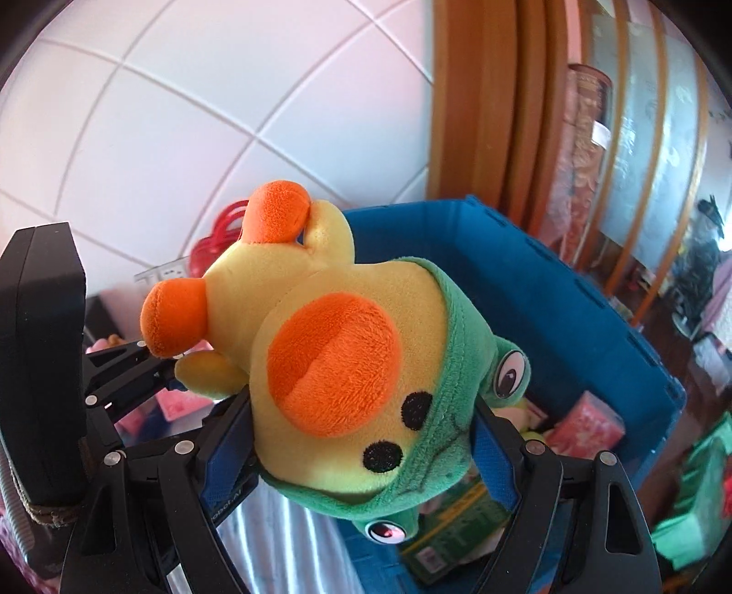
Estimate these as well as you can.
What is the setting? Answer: A cluttered indoor room
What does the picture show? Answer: A black gripper holds a yellow plush duck wearing a green frog hood in front of a blue bin.
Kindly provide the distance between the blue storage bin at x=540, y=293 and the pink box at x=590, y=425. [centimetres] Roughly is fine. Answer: 24 cm
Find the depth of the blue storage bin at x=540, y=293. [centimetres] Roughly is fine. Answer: 42 cm
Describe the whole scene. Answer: A black two-fingered gripper holds a yellow and orange plush toy with a green frog hood, tilted on its side. Behind it is an open blue bin with a few packages inside, next to a white wall with diagonal lines. Wooden posts and a cluttered floor area are visible on the right.
